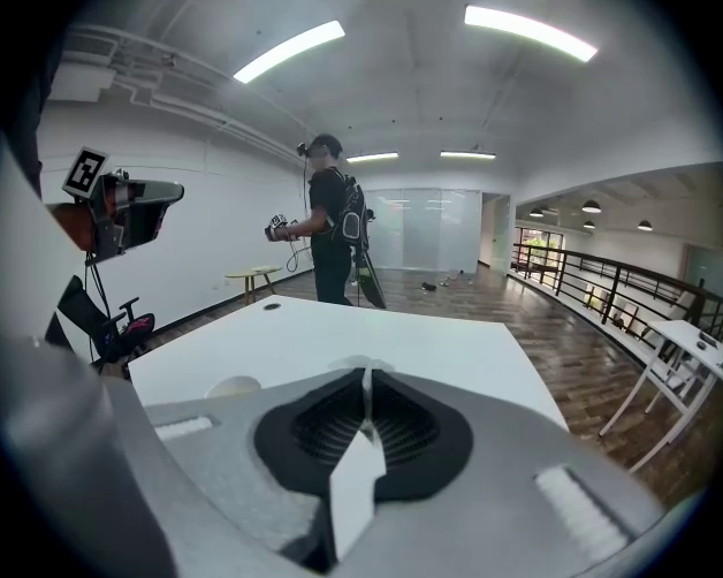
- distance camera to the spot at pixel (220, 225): 2198 millimetres
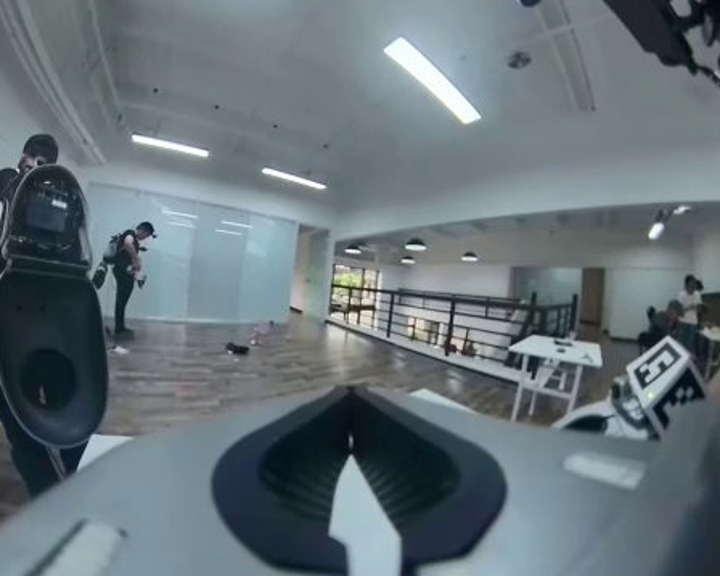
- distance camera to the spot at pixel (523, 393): 2362 millimetres
